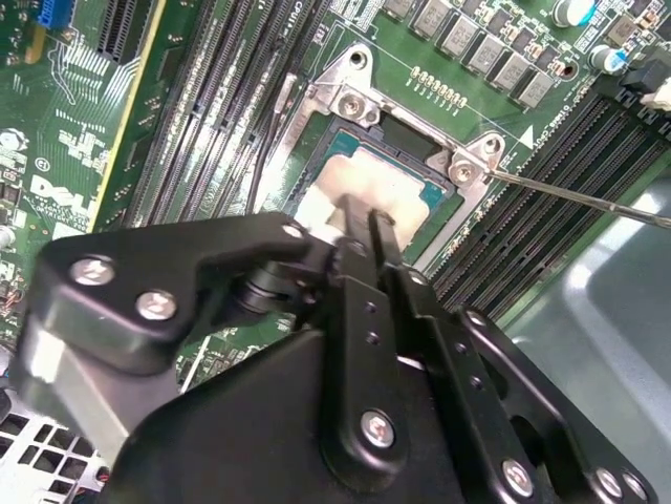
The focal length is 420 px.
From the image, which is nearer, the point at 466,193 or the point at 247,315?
the point at 247,315

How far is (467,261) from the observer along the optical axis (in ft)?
0.57

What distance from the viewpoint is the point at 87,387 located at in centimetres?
6.0

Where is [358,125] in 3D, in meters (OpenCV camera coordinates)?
(0.008, -0.043, 0.143)

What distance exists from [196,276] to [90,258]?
0.059 ft

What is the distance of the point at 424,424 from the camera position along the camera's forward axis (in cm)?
7.7

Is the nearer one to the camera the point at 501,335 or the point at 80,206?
the point at 501,335

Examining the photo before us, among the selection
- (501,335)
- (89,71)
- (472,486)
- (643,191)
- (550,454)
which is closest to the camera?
(472,486)

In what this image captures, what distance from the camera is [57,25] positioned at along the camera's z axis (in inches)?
4.90

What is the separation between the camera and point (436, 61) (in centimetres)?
13.5

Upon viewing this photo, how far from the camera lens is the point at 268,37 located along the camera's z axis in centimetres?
13.0

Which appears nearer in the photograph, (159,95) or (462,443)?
(462,443)

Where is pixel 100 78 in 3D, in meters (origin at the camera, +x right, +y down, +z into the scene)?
(-0.078, -0.057, 0.137)

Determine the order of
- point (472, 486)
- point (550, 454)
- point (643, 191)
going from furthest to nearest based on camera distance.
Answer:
point (643, 191)
point (550, 454)
point (472, 486)

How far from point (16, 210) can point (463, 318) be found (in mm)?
172

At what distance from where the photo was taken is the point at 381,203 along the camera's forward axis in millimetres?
152

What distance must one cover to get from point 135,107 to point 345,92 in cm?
6.4

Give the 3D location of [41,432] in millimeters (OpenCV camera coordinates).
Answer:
(-167, 104, 234)

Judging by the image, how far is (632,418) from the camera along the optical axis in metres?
0.13

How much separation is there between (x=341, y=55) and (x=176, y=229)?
8.3cm

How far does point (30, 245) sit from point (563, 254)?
221 millimetres

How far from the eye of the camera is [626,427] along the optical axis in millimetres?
130

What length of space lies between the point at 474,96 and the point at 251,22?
77mm
